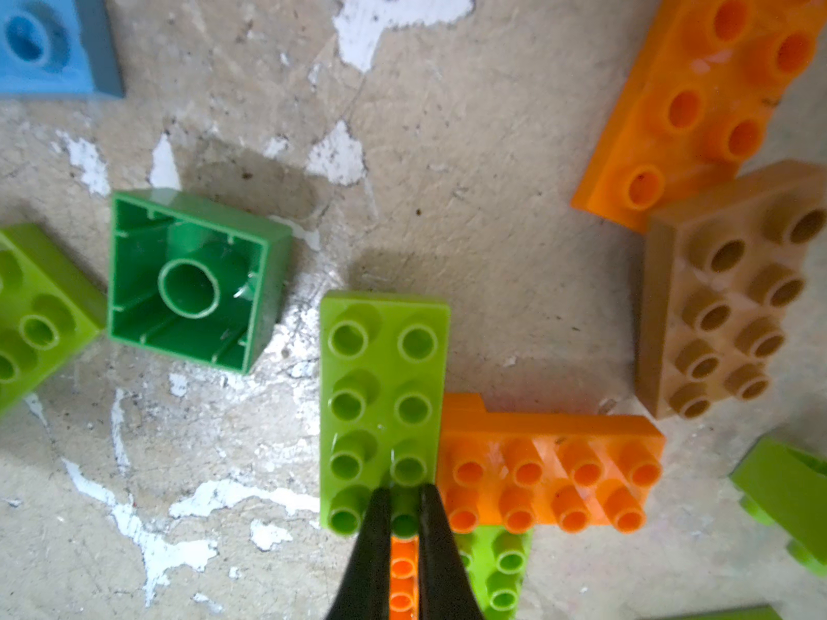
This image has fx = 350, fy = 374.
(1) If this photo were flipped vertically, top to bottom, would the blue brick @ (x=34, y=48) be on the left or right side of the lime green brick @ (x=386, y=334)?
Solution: left
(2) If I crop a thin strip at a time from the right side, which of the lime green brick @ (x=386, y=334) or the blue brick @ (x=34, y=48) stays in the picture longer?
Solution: the blue brick
